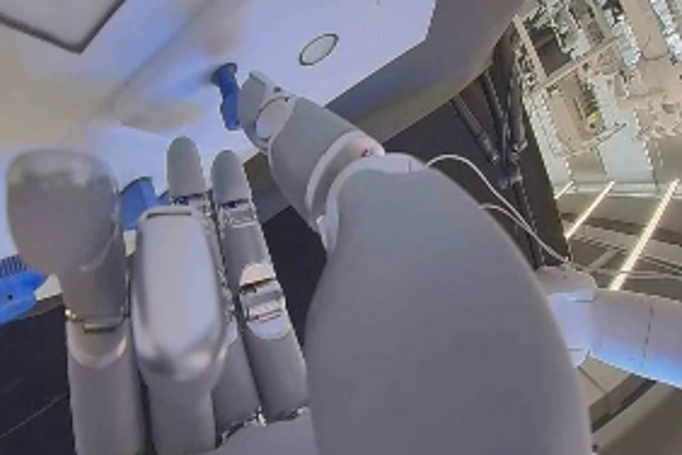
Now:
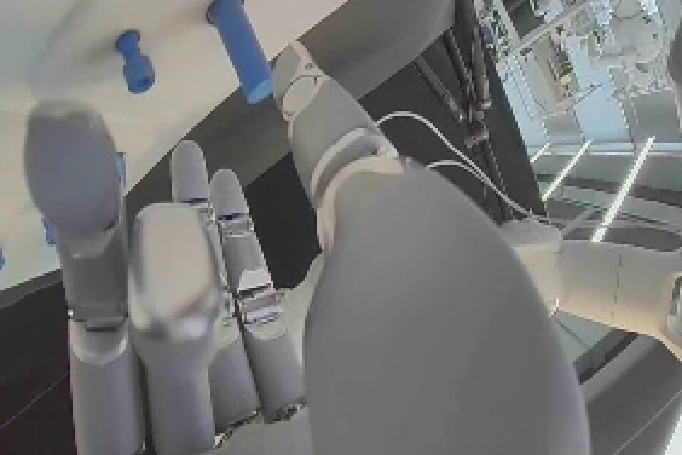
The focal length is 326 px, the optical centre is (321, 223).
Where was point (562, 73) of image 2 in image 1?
[588, 112]
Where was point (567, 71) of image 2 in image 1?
[593, 110]
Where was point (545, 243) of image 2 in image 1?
[580, 291]
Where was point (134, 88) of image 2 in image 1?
[230, 125]
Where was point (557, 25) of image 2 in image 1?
[584, 63]
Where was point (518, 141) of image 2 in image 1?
[545, 180]
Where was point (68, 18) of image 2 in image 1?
[172, 44]
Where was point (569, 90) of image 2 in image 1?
[595, 129]
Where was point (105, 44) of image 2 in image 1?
[201, 76]
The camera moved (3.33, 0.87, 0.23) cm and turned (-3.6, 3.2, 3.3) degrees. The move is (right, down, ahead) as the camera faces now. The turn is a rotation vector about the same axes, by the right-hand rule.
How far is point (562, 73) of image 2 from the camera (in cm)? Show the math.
In image 1: (588, 112)
Lens distortion: too large to triangulate
Depth ≈ 251.3 cm
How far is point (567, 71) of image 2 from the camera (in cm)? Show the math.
In image 1: (593, 110)
Lens distortion: too large to triangulate
Depth ≈ 249.1 cm
